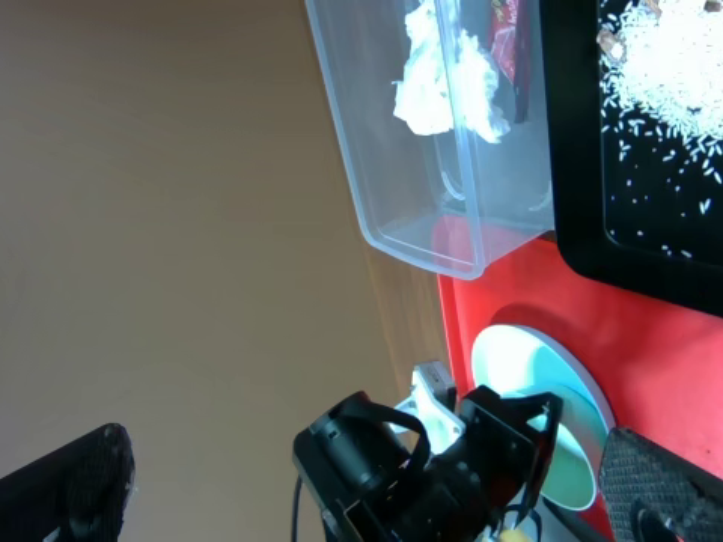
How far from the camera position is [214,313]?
678mm

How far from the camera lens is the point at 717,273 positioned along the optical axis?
0.297 meters

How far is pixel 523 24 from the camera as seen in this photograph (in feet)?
1.103

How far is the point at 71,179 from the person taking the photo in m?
0.568

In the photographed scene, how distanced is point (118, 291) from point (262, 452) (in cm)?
32.7

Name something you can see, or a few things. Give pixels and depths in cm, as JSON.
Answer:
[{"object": "tub", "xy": [414, 166], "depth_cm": 50.3}]

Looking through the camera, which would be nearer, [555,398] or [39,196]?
[555,398]

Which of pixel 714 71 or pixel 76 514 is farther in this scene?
pixel 714 71

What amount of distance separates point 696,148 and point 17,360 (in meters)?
0.690

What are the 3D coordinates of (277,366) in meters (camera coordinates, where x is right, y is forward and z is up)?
(-0.126, 0.739, -0.144)

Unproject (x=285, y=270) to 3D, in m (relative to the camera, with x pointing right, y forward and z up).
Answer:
(-0.111, 0.718, 0.001)

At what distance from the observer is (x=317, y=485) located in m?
0.312

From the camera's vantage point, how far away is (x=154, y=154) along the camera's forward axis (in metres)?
0.606

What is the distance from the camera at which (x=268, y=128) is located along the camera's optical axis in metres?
0.669

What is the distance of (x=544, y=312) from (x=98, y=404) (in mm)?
551

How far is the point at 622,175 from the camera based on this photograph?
334 millimetres

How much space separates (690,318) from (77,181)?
62.2 cm

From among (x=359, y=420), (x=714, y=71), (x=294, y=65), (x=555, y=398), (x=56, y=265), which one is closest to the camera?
(x=714, y=71)
